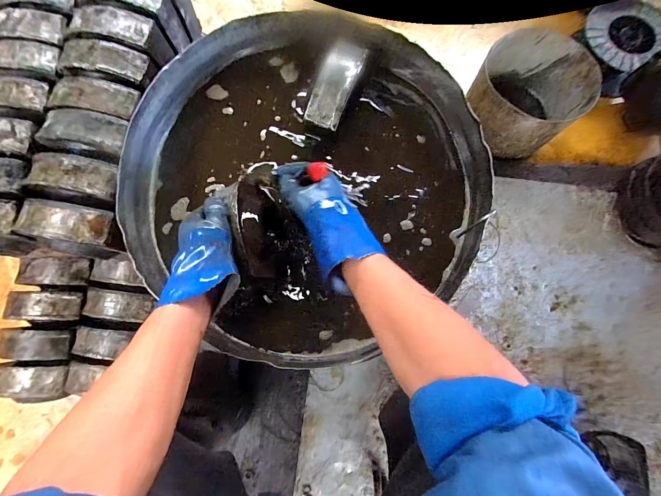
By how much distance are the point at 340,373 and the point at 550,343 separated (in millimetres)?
570

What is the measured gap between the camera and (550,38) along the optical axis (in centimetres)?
77.5

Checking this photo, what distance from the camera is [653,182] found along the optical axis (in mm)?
793

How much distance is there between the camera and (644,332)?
85.5cm

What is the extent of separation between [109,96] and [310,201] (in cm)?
43.1

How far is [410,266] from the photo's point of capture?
527 millimetres

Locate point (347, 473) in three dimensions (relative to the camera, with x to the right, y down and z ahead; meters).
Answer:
(0.041, 0.538, 0.742)

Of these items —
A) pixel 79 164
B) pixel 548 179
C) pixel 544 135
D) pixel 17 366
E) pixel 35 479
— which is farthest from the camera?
pixel 548 179

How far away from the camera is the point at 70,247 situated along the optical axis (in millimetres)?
510

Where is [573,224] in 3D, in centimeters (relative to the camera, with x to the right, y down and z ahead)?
(68.2, -6.5, 87.6)

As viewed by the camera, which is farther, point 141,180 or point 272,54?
point 272,54

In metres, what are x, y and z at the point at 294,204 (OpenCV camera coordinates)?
(-0.049, -0.059, 0.431)

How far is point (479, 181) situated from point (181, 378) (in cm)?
50.6

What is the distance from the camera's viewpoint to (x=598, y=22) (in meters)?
0.856

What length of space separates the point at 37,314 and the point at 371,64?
84.5 cm

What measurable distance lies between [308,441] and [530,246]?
2.568 ft

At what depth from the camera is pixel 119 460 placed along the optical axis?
0.256m

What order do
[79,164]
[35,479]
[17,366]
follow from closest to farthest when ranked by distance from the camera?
[35,479], [79,164], [17,366]

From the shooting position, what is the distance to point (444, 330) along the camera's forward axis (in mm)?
274

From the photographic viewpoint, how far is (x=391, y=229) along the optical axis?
54.0cm

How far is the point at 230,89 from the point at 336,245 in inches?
16.16

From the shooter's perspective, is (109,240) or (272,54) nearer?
(109,240)
